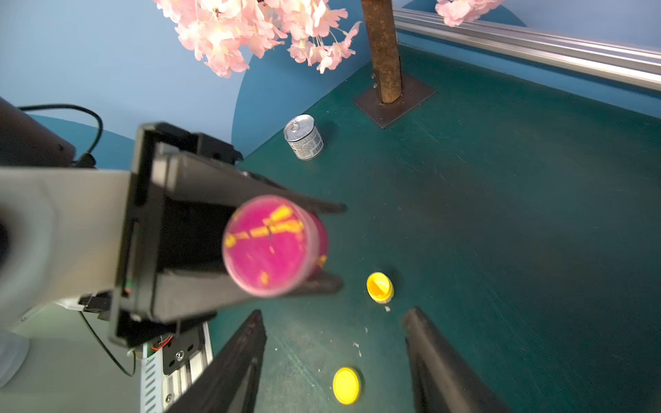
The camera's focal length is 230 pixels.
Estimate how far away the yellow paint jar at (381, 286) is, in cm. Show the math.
Real size ~ 3.3 cm
Opposite edges: (371, 297), (389, 279)
Apparent size = sqrt((389 - 371)**2 + (297 - 279)**2) = 25 px
Distance = focal length * real size / apparent size = 230 * 3.3 / 25 = 30.4 cm
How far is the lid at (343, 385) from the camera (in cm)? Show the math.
Real size ~ 3.3 cm
Opposite edges: (333, 385), (359, 385)
Apparent size = 359 - 333 = 26 px
Distance = focal length * real size / apparent size = 230 * 3.3 / 26 = 29.2 cm
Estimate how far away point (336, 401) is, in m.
0.287
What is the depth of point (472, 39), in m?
0.461
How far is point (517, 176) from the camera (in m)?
0.357
